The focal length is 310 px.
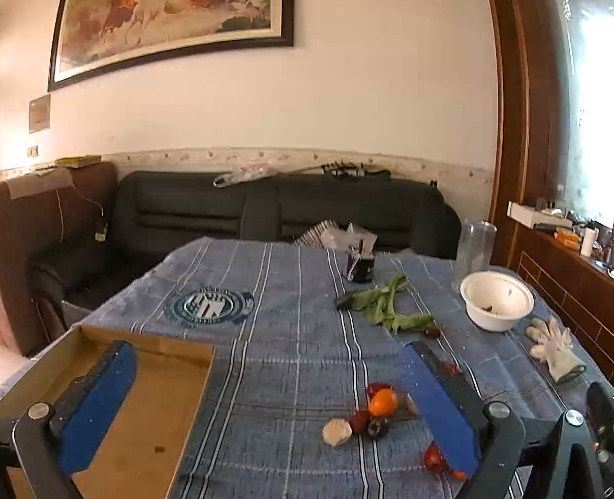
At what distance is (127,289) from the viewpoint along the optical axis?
20.30 inches

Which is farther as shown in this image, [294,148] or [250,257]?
[294,148]

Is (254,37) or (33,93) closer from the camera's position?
(254,37)

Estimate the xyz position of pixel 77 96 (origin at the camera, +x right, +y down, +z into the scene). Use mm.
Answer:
(-1607, -1123, 1595)

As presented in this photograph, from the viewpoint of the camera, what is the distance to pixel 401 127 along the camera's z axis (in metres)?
1.546

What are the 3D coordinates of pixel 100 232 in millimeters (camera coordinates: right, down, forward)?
(-1121, -95, 1445)

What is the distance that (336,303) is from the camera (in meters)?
0.539

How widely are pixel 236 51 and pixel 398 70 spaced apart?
0.905 m

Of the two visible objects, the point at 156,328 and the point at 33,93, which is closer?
the point at 156,328

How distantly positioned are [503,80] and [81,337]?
5.911 ft

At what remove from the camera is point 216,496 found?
0.655 feet

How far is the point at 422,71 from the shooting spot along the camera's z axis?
143.7 centimetres

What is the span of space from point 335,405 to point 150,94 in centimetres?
195.9

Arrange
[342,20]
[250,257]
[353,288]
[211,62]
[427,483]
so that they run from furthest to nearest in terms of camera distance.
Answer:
[211,62], [342,20], [250,257], [353,288], [427,483]

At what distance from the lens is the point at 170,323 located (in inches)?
17.56

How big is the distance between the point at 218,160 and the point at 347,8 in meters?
1.176

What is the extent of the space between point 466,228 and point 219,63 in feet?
5.198

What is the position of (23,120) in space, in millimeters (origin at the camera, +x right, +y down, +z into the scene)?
(-2368, -1133, 1655)

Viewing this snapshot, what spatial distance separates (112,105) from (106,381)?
2191 millimetres

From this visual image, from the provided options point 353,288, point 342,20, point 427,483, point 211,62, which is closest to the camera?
point 427,483

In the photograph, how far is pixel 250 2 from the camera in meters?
1.358

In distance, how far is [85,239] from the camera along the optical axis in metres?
1.356

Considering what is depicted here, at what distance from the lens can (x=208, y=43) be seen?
145.5 centimetres
